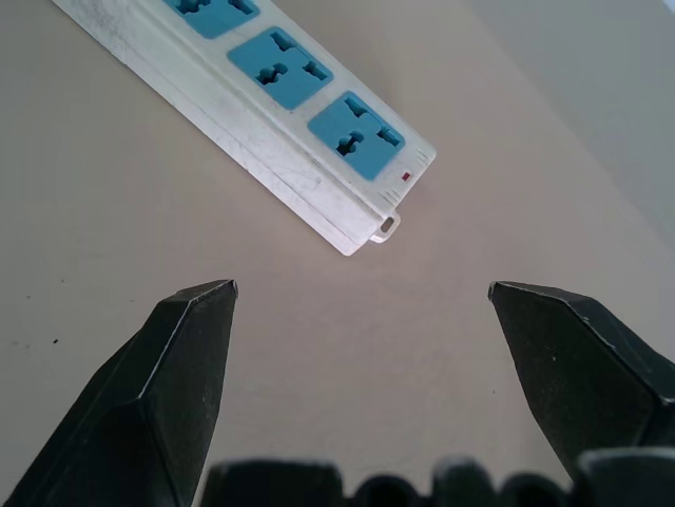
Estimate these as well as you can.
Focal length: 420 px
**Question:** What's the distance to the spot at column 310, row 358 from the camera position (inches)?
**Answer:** 7.0 in

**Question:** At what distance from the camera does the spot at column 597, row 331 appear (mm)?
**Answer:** 69 mm

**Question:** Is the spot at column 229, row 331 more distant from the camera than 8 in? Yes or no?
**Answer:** No

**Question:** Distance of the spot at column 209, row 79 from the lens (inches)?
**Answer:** 6.8 in

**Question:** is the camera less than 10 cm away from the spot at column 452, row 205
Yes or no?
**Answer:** No

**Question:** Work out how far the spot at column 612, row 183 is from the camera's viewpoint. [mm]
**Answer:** 342 mm

